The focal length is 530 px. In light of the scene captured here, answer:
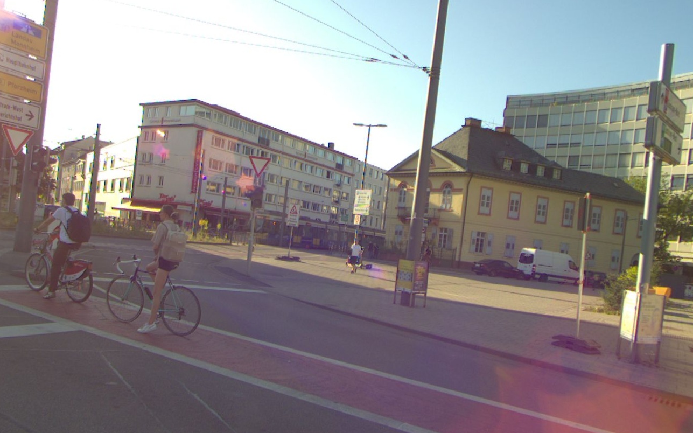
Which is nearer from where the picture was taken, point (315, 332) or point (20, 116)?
point (315, 332)

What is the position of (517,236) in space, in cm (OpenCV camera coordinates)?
(1673, 193, 5498)

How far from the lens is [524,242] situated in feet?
182

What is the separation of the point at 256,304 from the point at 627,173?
7984 cm

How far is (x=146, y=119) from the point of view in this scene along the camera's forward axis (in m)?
68.4

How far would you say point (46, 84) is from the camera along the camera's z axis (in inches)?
621

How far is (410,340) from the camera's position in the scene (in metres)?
10.1

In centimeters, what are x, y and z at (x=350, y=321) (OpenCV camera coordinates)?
(5, 217, 1142)

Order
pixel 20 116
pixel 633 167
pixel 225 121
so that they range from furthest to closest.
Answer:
pixel 633 167
pixel 225 121
pixel 20 116

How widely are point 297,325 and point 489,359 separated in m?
3.41

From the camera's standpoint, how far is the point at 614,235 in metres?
60.6

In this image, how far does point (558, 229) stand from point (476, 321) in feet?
156

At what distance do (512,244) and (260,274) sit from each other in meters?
39.1

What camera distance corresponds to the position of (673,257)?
205 ft

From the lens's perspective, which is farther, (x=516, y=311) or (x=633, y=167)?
(x=633, y=167)

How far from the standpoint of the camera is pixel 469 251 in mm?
52504

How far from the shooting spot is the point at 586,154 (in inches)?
3321

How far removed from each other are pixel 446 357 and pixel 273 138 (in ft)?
234

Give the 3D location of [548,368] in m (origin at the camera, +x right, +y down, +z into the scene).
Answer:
(3.36, 2.46, 9.29)

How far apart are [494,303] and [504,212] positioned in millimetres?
36367

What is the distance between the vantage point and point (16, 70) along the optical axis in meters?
13.4

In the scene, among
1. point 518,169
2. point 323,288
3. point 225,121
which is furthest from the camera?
point 225,121

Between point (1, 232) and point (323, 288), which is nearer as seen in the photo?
point (323, 288)
